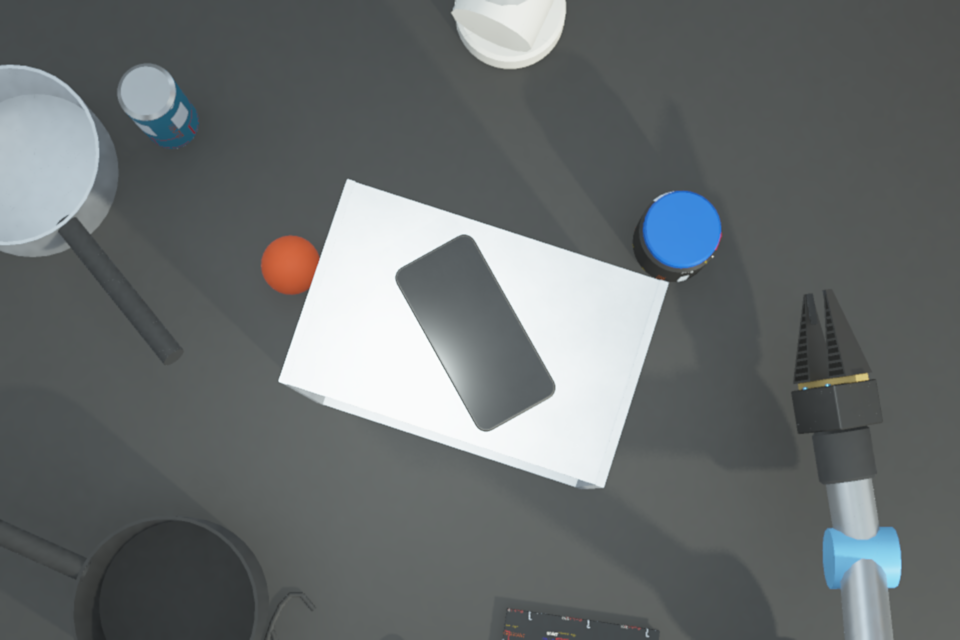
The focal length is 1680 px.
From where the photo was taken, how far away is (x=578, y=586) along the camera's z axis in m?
1.61

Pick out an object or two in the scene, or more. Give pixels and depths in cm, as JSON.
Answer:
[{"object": "can", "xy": [158, 106], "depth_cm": 152.5}, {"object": "phone", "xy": [475, 333], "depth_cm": 132.3}]

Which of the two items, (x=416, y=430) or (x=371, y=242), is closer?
(x=371, y=242)

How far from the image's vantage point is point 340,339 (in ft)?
4.37

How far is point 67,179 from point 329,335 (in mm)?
454

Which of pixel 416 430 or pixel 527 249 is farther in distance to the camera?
pixel 416 430

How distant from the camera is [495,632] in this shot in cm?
160.7

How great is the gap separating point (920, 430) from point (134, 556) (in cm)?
76.7

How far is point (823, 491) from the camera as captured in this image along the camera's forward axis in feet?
5.31

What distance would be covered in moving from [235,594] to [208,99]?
0.48 metres

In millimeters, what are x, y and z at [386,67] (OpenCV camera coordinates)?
(-93, -250, 1665)

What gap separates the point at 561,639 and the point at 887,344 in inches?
16.77

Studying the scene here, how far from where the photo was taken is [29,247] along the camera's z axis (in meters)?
1.58

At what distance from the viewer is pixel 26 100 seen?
5.441 ft

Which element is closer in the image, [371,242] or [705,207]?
[371,242]

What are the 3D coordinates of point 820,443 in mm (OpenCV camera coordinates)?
(305, 111, 1507)

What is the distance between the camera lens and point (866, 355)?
1633 millimetres

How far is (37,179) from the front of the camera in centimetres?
165.0
